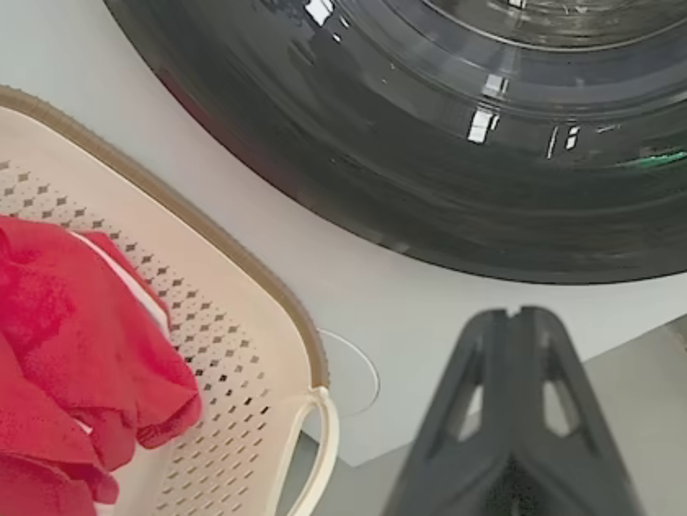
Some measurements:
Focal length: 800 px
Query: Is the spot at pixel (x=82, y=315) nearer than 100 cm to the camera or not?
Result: yes
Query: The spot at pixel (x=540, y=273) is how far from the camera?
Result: approximately 47.8 cm
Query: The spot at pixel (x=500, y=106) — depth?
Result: approximately 46.5 cm
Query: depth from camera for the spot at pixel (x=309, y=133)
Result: approximately 45.9 cm
